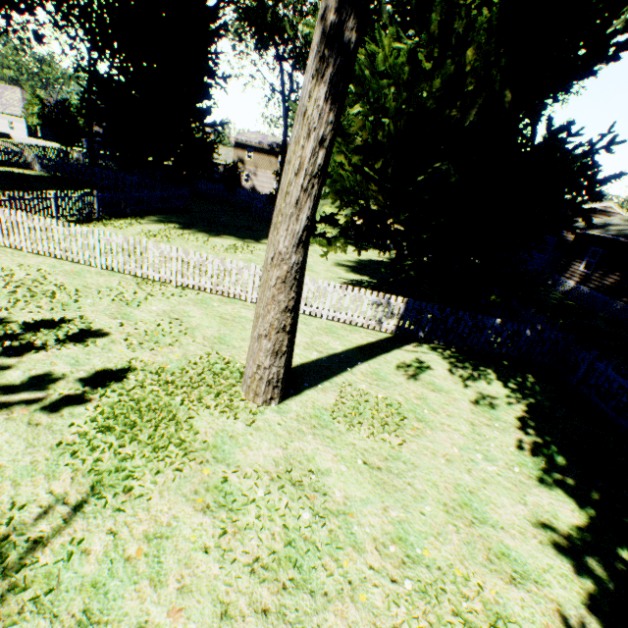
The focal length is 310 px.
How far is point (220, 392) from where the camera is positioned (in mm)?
6016

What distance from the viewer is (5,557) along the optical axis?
316 centimetres

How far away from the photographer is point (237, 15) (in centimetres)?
3256

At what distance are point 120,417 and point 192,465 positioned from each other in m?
1.52

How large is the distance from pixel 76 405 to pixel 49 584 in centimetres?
263

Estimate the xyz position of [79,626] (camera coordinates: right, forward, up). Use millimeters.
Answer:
(-2130, 2857, -2844)

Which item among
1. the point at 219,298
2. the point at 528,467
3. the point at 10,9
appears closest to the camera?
the point at 528,467

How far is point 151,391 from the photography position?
18.5 ft

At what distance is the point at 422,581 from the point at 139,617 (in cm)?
307

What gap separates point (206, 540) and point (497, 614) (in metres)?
3.44

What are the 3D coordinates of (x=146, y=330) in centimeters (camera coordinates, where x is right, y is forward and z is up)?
(-403, 757, -39)

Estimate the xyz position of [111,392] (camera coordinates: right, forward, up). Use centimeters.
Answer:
(-356, 552, -139)

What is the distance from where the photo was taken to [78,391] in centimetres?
541

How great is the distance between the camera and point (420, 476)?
5191 millimetres

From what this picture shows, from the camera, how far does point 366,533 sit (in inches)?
163

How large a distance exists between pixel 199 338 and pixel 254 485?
423 cm

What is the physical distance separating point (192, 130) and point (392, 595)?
31.1 m

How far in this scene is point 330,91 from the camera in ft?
13.5

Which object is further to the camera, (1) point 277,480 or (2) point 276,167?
(2) point 276,167

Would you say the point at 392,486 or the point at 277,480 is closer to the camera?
the point at 277,480

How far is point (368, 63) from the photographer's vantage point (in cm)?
946

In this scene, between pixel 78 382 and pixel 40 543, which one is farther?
pixel 78 382

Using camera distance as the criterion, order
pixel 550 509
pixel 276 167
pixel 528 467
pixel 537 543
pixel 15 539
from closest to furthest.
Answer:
pixel 15 539
pixel 537 543
pixel 550 509
pixel 528 467
pixel 276 167
